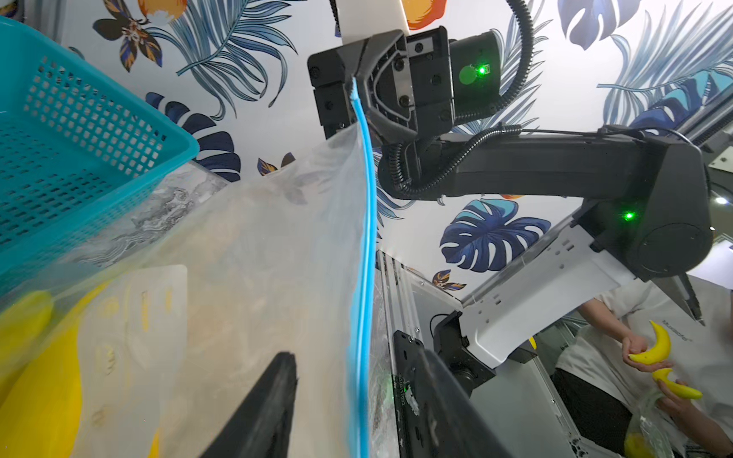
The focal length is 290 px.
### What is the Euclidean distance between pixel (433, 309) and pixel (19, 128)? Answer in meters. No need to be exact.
0.77 m.

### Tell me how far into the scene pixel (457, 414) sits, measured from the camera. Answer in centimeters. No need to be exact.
7 cm.

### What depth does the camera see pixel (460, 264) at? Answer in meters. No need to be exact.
0.75 m.

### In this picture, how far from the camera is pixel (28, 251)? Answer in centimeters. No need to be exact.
20 cm.

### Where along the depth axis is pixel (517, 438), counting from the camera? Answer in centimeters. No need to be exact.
59 cm.

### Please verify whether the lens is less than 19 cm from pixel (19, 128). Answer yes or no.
No.

